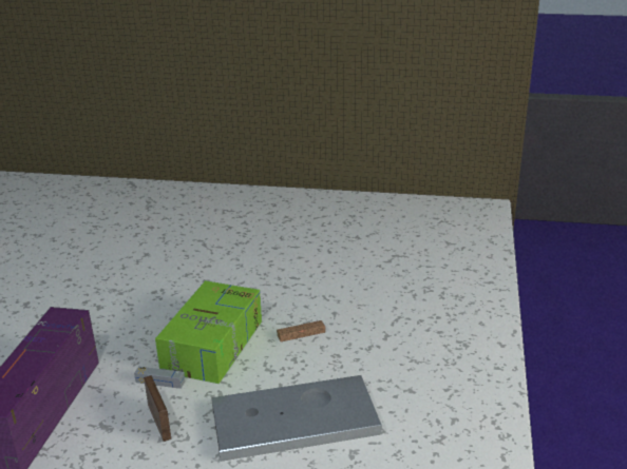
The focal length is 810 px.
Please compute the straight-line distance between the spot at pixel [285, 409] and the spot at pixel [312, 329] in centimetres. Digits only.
14.6
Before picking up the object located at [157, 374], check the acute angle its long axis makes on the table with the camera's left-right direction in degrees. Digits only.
13
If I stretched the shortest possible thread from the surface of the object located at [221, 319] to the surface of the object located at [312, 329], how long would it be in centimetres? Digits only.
2.7
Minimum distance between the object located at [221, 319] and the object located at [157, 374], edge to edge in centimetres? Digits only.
0.7
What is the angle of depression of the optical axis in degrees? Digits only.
28
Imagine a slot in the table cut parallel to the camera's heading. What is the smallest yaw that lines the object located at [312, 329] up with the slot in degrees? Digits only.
72
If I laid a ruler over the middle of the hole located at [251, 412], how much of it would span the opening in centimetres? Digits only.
1.3
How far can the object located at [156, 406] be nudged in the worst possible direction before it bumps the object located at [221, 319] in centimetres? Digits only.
4.8
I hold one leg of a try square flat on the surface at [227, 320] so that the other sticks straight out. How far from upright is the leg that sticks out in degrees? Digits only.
1
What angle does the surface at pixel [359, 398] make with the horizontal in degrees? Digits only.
0
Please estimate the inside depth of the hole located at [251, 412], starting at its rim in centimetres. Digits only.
0.6
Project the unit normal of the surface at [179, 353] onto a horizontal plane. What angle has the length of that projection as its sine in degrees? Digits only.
90
